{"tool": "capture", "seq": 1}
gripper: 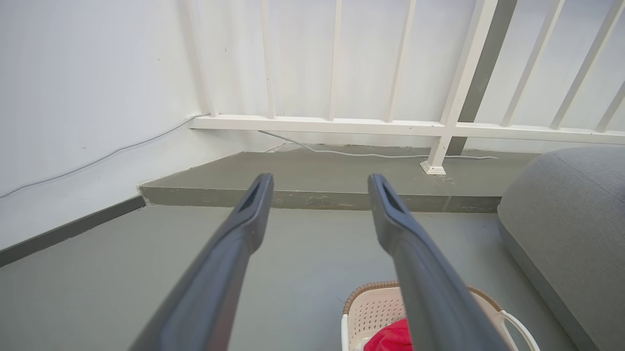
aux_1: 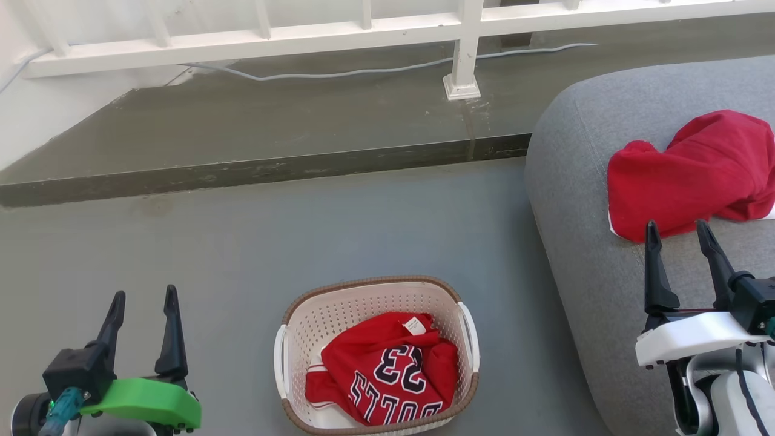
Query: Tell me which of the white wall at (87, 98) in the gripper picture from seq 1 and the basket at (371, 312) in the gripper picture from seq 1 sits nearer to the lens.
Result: the basket
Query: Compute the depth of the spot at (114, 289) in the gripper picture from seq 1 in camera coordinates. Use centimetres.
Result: 54cm
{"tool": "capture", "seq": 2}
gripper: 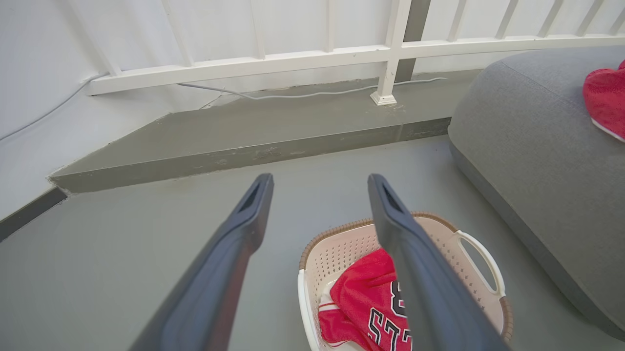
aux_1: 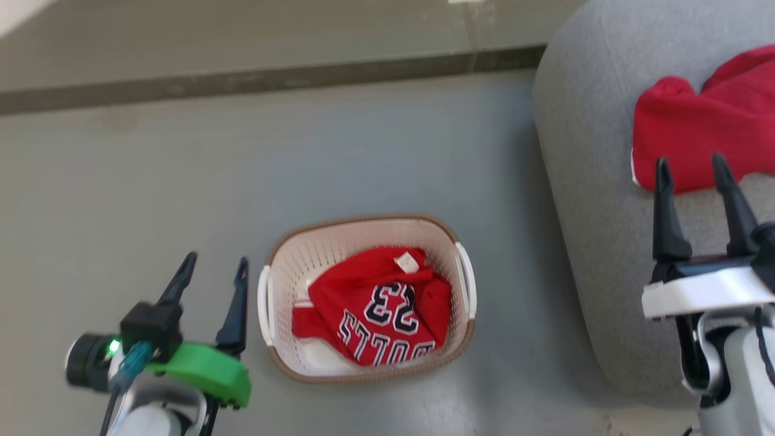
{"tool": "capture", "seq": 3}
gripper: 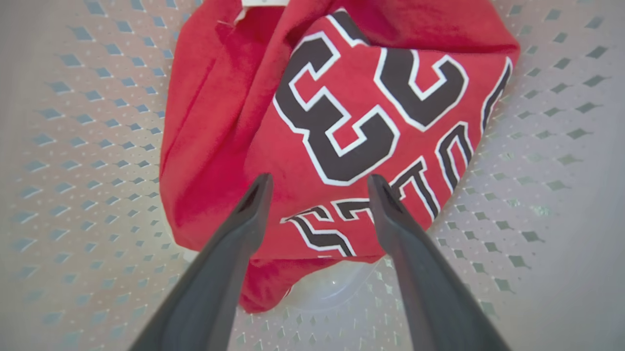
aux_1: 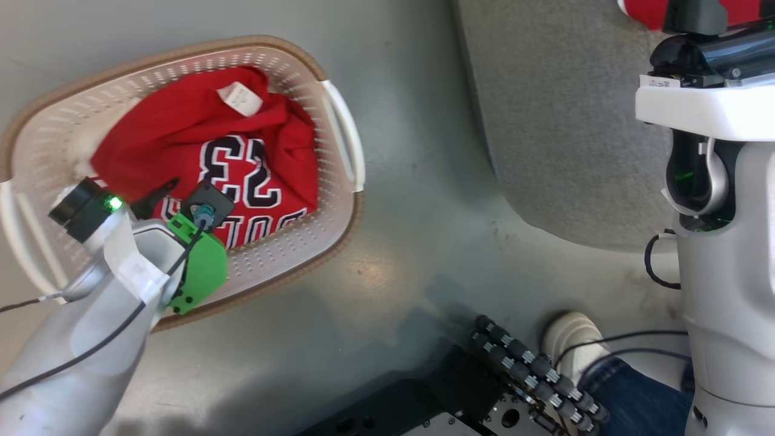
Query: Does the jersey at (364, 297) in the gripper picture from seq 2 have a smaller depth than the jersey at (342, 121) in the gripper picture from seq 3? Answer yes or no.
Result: no
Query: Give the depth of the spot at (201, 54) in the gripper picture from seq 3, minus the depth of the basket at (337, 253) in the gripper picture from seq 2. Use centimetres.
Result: -31cm
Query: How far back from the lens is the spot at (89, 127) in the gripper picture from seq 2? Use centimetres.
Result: 62cm
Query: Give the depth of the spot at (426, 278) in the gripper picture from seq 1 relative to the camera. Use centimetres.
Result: 6cm
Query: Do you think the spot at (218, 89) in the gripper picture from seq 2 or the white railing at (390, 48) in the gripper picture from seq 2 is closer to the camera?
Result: the white railing at (390, 48) in the gripper picture from seq 2
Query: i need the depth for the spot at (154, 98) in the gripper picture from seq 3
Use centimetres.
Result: 14cm
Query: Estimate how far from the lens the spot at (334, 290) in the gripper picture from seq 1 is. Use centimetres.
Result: 56cm
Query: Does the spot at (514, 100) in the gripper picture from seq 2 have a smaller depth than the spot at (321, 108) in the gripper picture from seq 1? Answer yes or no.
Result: yes
